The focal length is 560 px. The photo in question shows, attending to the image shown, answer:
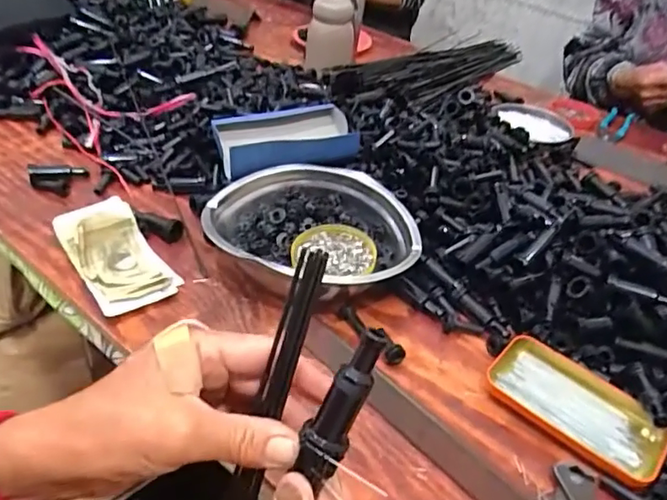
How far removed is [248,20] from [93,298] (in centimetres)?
97.4

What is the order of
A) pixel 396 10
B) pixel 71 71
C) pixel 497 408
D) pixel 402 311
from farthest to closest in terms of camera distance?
pixel 396 10
pixel 71 71
pixel 402 311
pixel 497 408

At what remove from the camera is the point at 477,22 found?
2257 mm

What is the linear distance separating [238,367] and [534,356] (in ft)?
1.089

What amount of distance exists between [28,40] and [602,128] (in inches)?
38.19

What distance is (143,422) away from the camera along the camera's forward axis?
0.254 m

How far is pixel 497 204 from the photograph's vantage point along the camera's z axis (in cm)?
64.3

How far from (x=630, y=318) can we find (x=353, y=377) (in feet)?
1.268

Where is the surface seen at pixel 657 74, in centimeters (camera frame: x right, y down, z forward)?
(62.6, -33.9, 107.7)

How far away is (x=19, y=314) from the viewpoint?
0.884 m

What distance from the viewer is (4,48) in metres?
0.856

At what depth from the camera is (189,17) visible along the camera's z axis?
3.721ft

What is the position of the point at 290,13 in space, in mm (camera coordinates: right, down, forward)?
(-108, -601, 1414)

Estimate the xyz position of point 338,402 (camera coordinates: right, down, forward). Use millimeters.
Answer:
(3, 72, 263)

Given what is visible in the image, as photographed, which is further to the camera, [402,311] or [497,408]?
[402,311]

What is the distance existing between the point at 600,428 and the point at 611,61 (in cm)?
103.8

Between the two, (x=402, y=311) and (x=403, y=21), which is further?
(x=403, y=21)

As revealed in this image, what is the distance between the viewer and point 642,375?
0.489 metres

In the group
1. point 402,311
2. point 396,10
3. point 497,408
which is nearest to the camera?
point 497,408

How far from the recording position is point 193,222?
0.649 metres

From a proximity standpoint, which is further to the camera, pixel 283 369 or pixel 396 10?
pixel 396 10

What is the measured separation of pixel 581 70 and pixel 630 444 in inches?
43.51

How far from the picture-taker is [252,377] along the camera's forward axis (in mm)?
300
